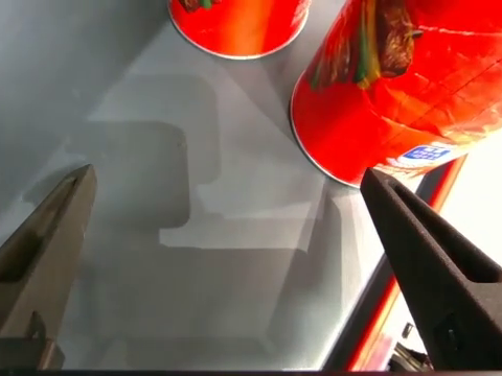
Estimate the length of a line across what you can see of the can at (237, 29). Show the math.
True size: about 5.6 cm
Opposite edges: (177, 29), (300, 29)
Size in the image = 300 - 177 = 123 px
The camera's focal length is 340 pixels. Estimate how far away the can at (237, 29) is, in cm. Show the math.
Distance from the camera = focal length * true size / size in the image = 340 * 5.6 / 123 = 15.5 cm
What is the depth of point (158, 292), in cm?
13.2
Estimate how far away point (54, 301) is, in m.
0.090
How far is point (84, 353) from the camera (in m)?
0.127
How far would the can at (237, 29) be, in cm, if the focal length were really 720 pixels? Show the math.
Distance from the camera = focal length * true size / size in the image = 720 * 5.6 / 123 = 32.8 cm
